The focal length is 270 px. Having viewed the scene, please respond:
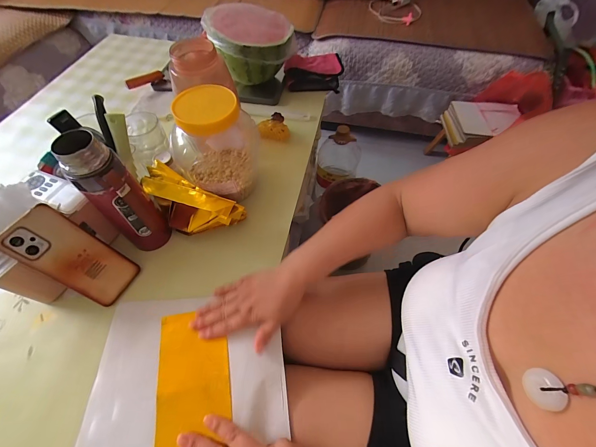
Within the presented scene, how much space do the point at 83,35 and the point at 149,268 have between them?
1.36 metres

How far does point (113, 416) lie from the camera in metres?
0.35

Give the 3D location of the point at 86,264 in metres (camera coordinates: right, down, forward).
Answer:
(-0.318, 0.062, 0.409)

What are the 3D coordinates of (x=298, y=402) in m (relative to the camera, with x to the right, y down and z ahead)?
(0.000, 0.244, 0.372)

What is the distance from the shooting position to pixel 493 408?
0.21m

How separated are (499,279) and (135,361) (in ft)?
1.48

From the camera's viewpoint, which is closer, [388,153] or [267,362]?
[267,362]

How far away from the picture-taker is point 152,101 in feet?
2.31

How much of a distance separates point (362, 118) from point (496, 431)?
47.24 inches

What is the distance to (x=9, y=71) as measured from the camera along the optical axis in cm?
101.3

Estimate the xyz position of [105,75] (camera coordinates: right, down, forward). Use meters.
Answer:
(-0.522, -0.401, 0.737)

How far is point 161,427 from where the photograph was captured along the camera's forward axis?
34.4 centimetres

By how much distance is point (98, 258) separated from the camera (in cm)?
41.8

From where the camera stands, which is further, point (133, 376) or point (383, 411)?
point (383, 411)

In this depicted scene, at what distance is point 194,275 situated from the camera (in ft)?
1.57

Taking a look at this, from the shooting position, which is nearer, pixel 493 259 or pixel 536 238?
pixel 536 238

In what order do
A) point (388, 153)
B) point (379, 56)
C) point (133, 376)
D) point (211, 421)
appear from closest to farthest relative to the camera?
point (211, 421) → point (133, 376) → point (379, 56) → point (388, 153)

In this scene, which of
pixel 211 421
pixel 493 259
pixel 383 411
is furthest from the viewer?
pixel 383 411

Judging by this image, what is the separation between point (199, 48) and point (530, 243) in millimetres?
549

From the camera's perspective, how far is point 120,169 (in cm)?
35.9

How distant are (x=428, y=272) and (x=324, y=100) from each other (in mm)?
587

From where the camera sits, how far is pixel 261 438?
343mm

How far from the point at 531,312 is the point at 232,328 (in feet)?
1.13
